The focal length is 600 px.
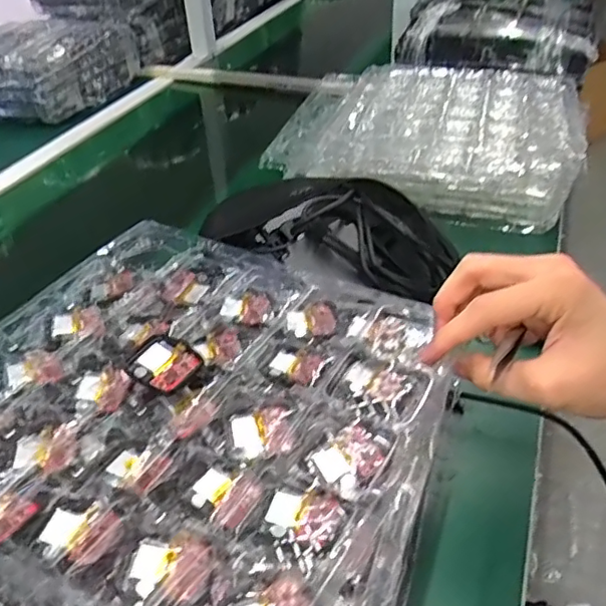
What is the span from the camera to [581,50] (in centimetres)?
103.2

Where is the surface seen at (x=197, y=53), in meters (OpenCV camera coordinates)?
(-0.237, -0.559, 1.352)

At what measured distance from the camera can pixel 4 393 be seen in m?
0.374

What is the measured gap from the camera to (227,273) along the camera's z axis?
464 millimetres

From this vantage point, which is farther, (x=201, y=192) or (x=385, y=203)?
(x=201, y=192)

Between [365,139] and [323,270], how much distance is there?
0.254 meters

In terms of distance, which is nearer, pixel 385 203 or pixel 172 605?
pixel 172 605

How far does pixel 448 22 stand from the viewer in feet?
3.515

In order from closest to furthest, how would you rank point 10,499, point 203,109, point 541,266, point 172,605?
point 172,605, point 10,499, point 541,266, point 203,109

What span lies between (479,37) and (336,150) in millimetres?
446

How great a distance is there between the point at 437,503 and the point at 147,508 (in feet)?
0.760

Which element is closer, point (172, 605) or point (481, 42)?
point (172, 605)

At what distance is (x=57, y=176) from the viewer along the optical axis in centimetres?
113.8

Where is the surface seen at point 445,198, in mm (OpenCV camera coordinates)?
(170, -125, 718)

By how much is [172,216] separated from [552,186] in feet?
3.470

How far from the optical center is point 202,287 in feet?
1.504

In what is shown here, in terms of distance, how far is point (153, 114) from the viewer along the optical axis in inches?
52.24

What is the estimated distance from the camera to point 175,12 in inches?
52.14

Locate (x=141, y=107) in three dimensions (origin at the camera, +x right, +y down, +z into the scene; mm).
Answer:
(-347, -421, 1302)

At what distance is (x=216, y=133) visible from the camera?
1.432m

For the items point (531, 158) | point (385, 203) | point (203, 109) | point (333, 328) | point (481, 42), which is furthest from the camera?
point (203, 109)

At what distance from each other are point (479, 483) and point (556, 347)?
0.550ft

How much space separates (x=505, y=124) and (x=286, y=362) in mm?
489
